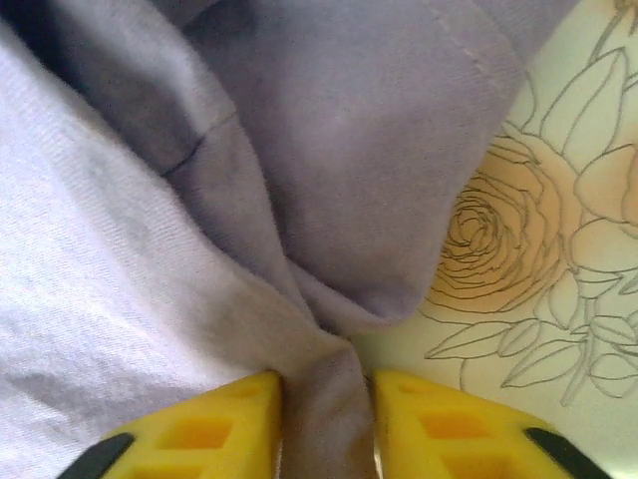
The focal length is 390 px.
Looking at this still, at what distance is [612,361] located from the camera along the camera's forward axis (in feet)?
0.258

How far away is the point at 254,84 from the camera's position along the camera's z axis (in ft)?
0.266

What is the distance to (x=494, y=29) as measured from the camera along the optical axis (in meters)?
0.068

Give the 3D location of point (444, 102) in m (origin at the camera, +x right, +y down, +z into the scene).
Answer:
(0.023, -0.026, 0.073)

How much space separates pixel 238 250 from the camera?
7.7cm

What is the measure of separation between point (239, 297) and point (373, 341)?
3.4 cm

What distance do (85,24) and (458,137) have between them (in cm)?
7.3

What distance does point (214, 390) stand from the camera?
0.079m

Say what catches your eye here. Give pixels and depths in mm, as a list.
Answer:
- flowered table cover [588, 420]: 82 mm
- t-shirt [329, 150]: 80 mm

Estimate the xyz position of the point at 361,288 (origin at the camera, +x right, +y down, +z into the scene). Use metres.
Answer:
(0.009, 0.011, 0.085)

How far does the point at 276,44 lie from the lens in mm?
79

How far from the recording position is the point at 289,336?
81 mm

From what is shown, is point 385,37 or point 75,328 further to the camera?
point 75,328

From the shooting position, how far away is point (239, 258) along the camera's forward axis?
7.8cm

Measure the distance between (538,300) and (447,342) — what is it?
0.021 metres

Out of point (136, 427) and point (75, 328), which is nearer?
point (136, 427)

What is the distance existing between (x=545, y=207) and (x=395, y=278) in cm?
3.3

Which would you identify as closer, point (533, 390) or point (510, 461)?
point (510, 461)
